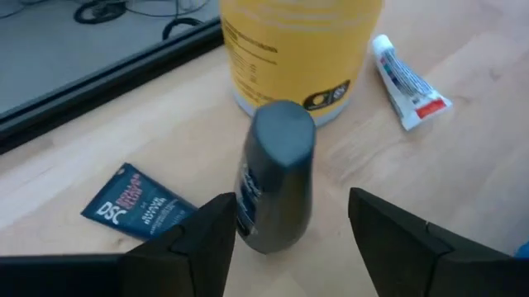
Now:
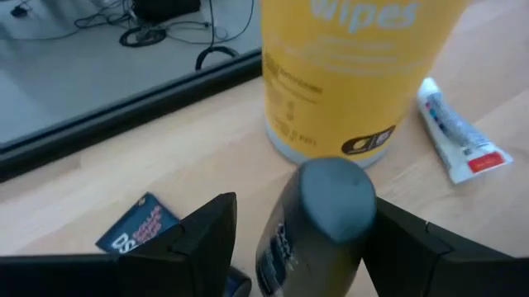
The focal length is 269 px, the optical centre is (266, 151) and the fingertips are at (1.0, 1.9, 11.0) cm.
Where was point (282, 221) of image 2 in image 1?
[245, 161]
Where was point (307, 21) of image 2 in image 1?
out of view
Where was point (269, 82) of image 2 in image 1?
[230, 47]
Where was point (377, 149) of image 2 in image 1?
[336, 104]
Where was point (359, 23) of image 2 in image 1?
out of view
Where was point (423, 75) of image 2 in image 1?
[371, 28]
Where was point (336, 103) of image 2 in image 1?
[293, 61]
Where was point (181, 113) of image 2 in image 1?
[151, 85]
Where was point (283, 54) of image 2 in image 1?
[239, 19]
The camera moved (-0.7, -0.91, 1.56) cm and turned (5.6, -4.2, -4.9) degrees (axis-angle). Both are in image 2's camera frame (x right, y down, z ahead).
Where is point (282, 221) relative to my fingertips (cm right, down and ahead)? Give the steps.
In image 1: (245, 161)
Lens distortion: small
With the camera's turn undone = (245, 161) rotated by (-5.6, 4.2, 4.9) degrees = (263, 186)
Shift in y = 186 - 221 = -35 px
Pixels from centre = 186 - 151 = 35 px
Depth = (focal length · move down - pixels from centre · move ahead) / shift = (269 · (-0.91) - 35 · 1.56) / (-35) = (-244.79 - 54.6) / (-35) = -299.39 / (-35) = 8.6 cm
Right of the camera = (x - centre x) · depth / focal length = (282 - 266) · 8.6 / 269 = 0.5 cm
Down from the camera = (y - centre y) · depth / focal length = (221 - 151) · 8.6 / 269 = 2.2 cm
From the fingertips = (right, down, depth) - fingertips = (0.5, 2.2, 8.6) - (1.0, 1.9, 11.0) = (-0.5, 0.3, -2.4) cm
Would the fingertips close on that exact spot? yes
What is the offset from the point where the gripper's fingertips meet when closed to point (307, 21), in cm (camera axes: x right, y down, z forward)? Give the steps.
In image 1: out of view, so can't triangulate
Depth ≈ 11.9 cm
Right of the camera = (x - centre x) · depth / focal length = (307 - 266) · 11.9 / 269 = 1.8 cm
Down from the camera = (y - centre y) · depth / focal length = (21 - 151) · 11.9 / 269 = -5.8 cm
From the fingertips = (right, down, depth) - fingertips = (1.8, -5.8, 11.9) - (1.0, 1.9, 11.0) = (0.8, -7.7, 0.9) cm
Would the fingertips close on that exact spot? no
